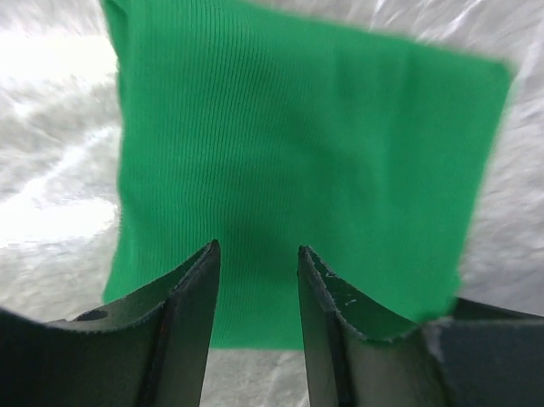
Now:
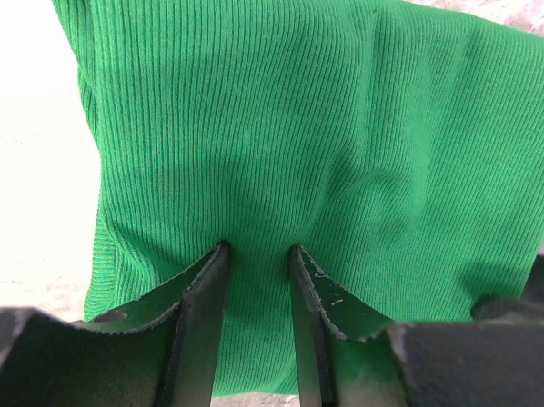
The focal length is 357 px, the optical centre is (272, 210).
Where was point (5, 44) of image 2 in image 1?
[63, 56]
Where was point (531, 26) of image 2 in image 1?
[466, 45]
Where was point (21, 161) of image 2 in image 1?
[67, 145]
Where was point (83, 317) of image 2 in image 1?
[107, 278]
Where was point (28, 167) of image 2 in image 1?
[72, 150]
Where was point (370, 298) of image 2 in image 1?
[345, 261]
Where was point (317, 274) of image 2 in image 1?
on the gripper
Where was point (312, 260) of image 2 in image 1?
on the gripper
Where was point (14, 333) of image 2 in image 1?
on the gripper
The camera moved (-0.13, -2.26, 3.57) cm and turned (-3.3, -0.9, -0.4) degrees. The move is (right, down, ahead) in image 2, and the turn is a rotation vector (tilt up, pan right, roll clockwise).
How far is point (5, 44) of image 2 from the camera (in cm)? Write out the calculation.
Same point in image 1: (63, 56)
Lens distortion: small
Without the rotation = (63, 56) rotated by (3.3, 0.9, 0.4) degrees = (66, 31)
Shift in x = 66 - 5 = 61 px
Pixels from centre = 66 - 272 = -206 px
Depth = (focal length * move right - pixels from centre * move ahead) / shift = (357 * (-0.13) - (-206) * 3.57) / 61 = (-46.41 - (-735.42)) / 61 = 689.01 / 61 = 11.3 cm
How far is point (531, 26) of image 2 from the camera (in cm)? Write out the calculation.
Same point in image 1: (466, 45)
Lens distortion: small
Without the rotation = (466, 45) rotated by (3.3, 0.9, 0.4) degrees = (480, 19)
Shift in x = 480 - 531 = -51 px
Pixels from centre = 480 - 272 = 208 px
Depth = (focal length * move right - pixels from centre * move ahead) / shift = (357 * (-0.13) - 208 * 3.57) / (-51) = (-46.41 - 742.56) / (-51) = -788.97 / (-51) = 15.5 cm
